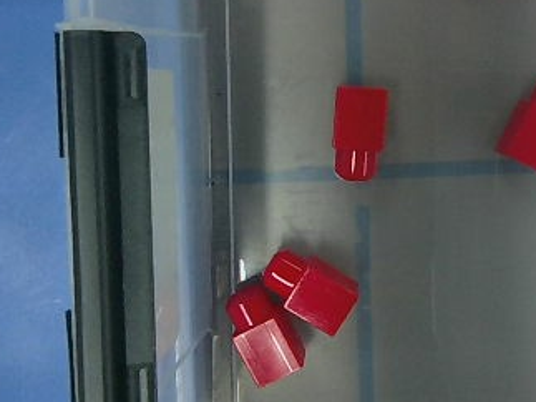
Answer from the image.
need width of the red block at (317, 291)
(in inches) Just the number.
1.4
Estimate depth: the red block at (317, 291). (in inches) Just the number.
18.7
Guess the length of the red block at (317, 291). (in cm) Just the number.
5.9
